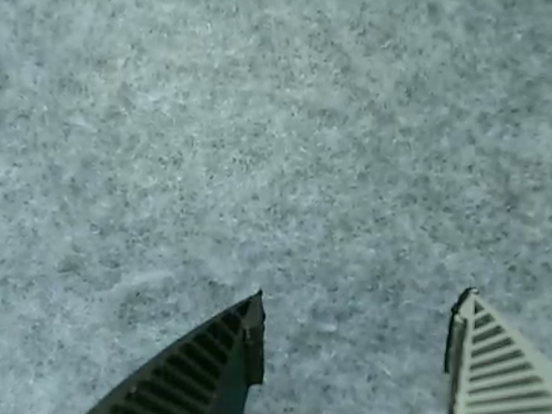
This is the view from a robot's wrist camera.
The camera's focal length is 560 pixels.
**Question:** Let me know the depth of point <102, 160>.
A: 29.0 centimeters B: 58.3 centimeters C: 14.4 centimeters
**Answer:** C

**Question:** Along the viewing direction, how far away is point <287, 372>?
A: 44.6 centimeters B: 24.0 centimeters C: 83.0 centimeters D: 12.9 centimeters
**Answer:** D

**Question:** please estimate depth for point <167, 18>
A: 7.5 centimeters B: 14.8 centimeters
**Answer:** B

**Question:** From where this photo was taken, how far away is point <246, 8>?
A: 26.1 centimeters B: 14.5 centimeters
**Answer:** B

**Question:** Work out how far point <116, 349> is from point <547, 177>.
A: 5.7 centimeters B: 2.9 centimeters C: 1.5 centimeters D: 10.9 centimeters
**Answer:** D

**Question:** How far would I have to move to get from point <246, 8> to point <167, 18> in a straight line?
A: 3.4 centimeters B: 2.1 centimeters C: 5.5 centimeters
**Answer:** B

